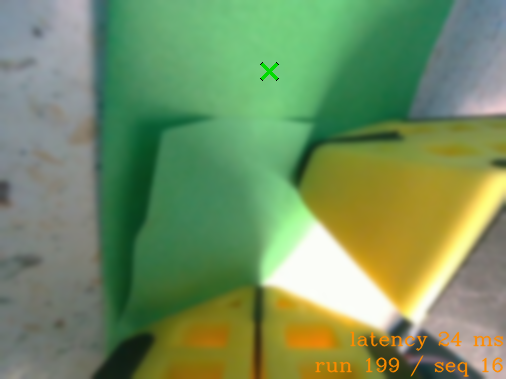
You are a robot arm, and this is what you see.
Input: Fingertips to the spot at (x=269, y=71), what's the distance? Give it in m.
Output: 0.067 metres
